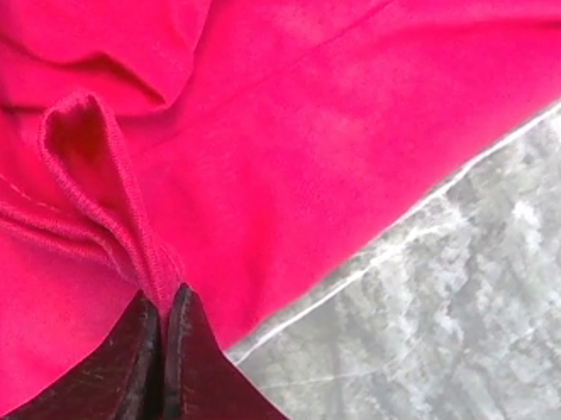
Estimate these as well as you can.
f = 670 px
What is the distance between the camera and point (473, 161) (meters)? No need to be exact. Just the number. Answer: 0.25
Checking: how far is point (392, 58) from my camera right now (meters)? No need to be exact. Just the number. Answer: 0.22
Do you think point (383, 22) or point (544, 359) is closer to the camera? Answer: point (383, 22)
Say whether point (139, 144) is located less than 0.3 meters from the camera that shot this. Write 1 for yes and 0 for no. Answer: 1
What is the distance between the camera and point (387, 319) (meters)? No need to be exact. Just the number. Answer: 0.25
